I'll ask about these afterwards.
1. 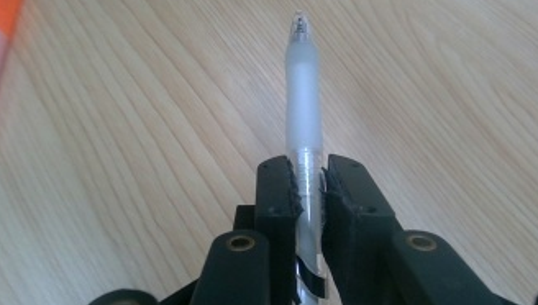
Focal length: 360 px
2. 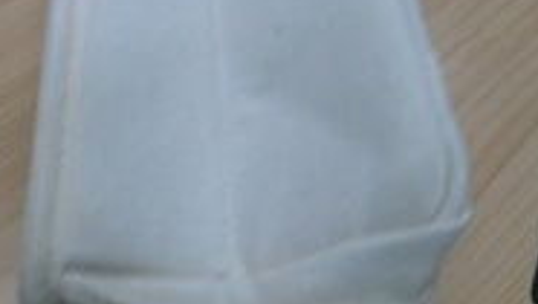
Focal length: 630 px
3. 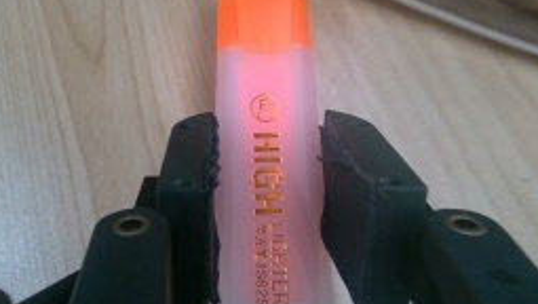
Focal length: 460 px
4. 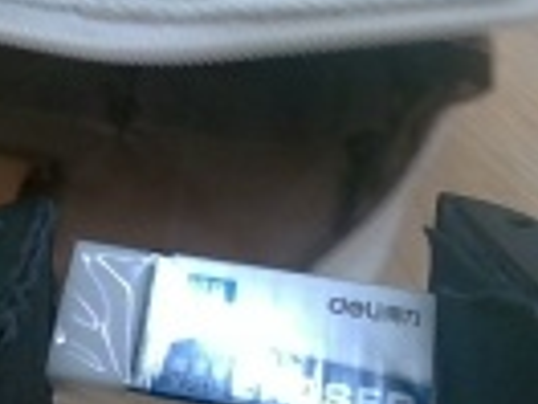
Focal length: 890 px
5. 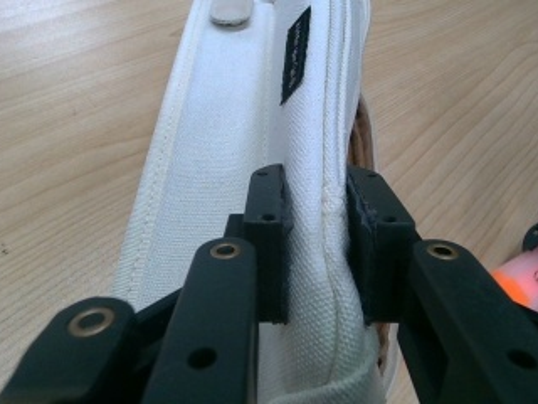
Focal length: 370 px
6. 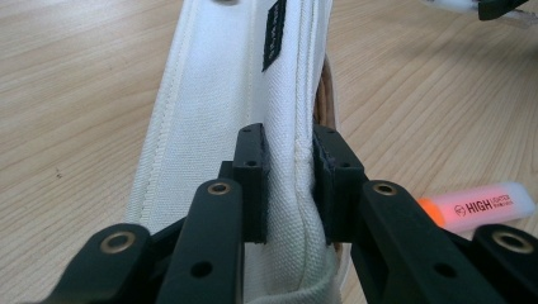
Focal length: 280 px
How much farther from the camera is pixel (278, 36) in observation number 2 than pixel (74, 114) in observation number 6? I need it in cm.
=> 4.2 centimeters
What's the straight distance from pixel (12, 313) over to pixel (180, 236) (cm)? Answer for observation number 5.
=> approx. 7.0 centimeters
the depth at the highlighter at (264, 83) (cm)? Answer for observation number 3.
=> approx. 9.2 centimeters
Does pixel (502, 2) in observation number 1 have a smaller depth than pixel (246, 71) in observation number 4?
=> no
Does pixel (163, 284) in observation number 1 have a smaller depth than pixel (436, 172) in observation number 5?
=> yes
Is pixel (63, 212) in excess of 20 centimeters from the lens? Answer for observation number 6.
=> no
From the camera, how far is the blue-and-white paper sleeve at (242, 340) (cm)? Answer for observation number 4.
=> approx. 8.4 centimeters
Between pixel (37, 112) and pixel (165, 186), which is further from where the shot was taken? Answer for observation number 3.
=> pixel (37, 112)
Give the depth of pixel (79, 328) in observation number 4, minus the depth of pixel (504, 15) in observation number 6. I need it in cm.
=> -16.7 centimeters
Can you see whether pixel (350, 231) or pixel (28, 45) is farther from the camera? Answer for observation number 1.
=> pixel (28, 45)
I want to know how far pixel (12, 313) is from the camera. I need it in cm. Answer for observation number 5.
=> approx. 14.9 centimeters
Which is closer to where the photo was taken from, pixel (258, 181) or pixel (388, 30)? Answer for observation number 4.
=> pixel (388, 30)
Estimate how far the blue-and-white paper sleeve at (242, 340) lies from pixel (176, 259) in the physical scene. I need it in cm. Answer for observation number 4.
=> approx. 1.0 centimeters
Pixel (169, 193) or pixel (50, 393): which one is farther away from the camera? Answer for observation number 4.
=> pixel (169, 193)
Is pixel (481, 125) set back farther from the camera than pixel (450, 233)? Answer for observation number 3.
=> yes
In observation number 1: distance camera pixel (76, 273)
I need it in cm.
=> approx. 14.3 centimeters
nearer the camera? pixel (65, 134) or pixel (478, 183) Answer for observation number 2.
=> pixel (65, 134)
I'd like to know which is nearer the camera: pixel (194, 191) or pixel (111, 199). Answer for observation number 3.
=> pixel (194, 191)
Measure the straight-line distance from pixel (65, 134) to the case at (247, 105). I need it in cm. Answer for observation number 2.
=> approx. 5.5 centimeters
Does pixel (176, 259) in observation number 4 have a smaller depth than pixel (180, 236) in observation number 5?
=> yes
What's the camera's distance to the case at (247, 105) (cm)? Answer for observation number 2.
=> approx. 19.1 centimeters
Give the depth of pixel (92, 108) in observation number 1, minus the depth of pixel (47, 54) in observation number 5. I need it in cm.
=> -4.1 centimeters
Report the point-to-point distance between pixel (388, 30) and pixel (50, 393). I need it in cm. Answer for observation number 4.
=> approx. 5.5 centimeters
